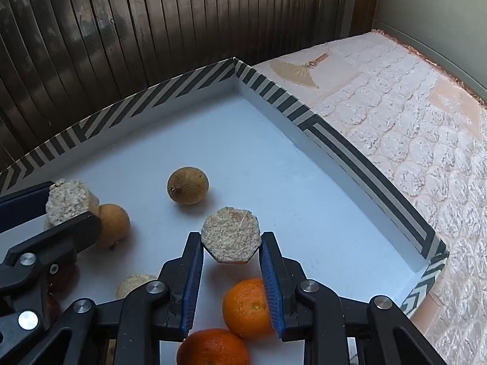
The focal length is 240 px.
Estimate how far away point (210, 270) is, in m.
0.131
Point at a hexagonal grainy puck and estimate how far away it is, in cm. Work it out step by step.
Location: (230, 232)
Opposite edges: (201, 235), (259, 235)
Size in the image = 259 - 201 = 58 px
Physical size ≈ 2.8 cm
Distance = focal length · physical size / size in the image = 240 · 2.8 / 58 = 11.6 cm
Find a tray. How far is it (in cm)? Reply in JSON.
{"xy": [269, 157], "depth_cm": 17.6}
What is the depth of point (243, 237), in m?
0.112
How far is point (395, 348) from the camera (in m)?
0.044
